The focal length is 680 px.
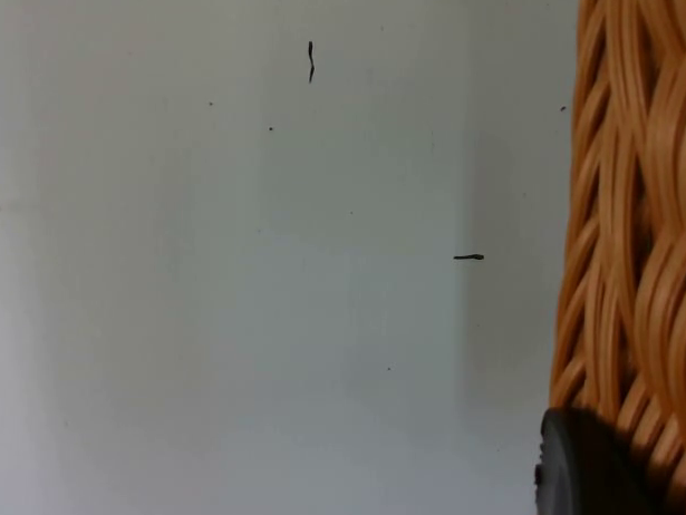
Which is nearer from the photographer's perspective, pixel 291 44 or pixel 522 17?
pixel 291 44

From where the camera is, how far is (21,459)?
23.0cm

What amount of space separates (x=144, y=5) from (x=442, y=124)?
112 millimetres

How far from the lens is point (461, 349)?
0.932ft

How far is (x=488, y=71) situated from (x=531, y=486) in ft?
0.613

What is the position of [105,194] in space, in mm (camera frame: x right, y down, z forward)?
(-77, -20, 223)

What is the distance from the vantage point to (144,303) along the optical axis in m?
0.234

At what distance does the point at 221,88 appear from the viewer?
230 millimetres

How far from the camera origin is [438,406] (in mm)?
286

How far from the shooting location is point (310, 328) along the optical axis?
0.846 ft

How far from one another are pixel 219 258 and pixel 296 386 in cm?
5.9

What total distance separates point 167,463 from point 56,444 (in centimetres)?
3.9

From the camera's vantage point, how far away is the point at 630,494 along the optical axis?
0.360 feet

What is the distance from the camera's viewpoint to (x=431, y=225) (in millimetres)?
267

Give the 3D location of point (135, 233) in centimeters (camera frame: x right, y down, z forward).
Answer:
(-6.9, -0.8, 22.9)

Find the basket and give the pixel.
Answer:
(634,211)
